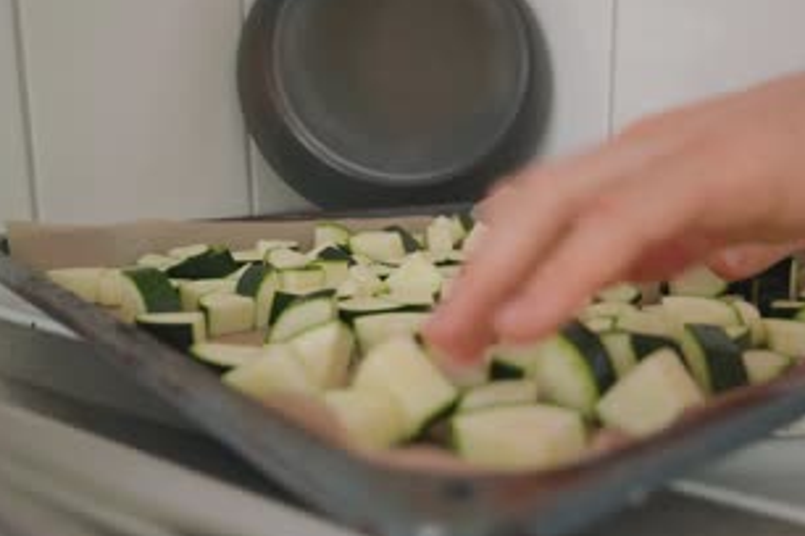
**What's the distance from my viewpoint to the sliced zucchini at (519, 437)?**
0.268 m

**Taking depth into account, what's the distance between the sliced zucchini at (519, 437) and the surface at (72, 482)?**
0.135 m

**depth from camera for the surface at (72, 482)**
0.292 m

**Measure how far the surface at (764, 201) and the surface at (603, 214) are from each other.**
0.050 m

**what is distance of the surface at (645, 187) to the camera**
0.282 m

**i need the depth for the surface at (764, 201)**
0.292 m

